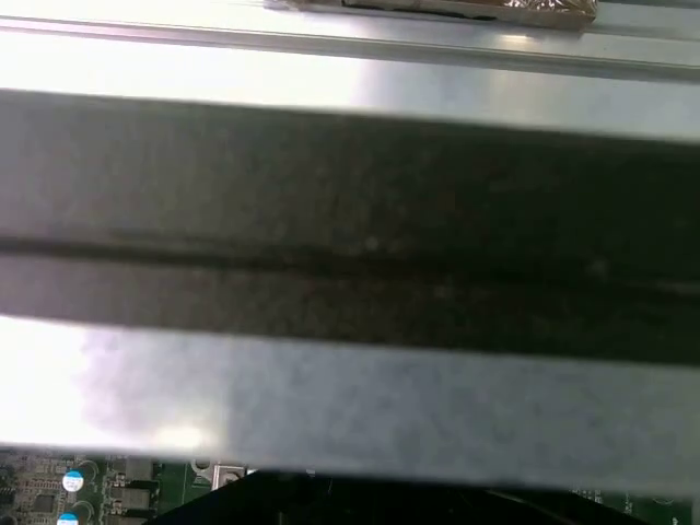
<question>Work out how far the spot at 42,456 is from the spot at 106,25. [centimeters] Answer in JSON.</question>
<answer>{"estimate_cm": 19.3}</answer>
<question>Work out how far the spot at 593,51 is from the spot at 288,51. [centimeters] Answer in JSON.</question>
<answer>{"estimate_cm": 14.8}</answer>
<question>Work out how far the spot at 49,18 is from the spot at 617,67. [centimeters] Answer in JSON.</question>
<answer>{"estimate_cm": 27.4}</answer>
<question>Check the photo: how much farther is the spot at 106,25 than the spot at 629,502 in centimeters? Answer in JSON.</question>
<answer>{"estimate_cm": 4.1}</answer>
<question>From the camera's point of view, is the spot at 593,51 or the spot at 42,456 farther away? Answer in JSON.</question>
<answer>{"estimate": "spot at 593,51"}</answer>
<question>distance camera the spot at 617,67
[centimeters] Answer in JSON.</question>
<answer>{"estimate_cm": 20.8}</answer>
